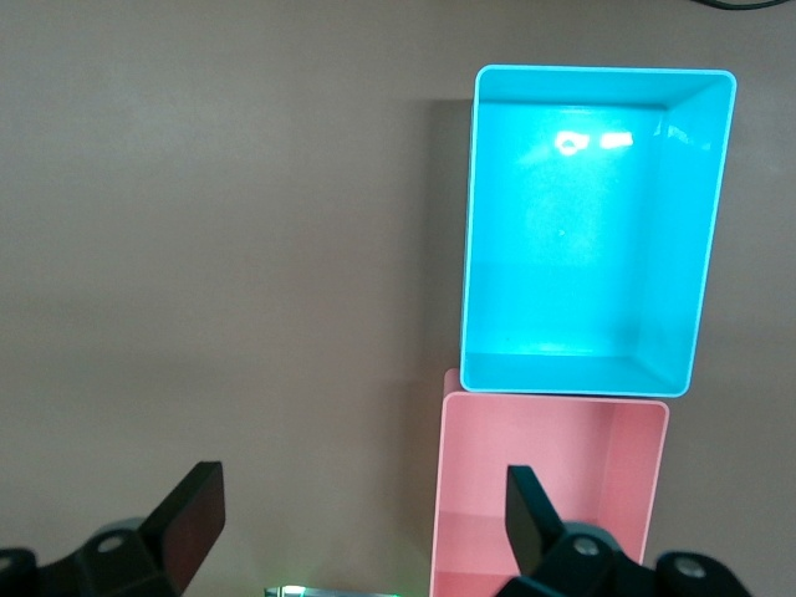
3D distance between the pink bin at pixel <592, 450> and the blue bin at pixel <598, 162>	0.36 m.
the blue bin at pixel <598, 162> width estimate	0.25 m.
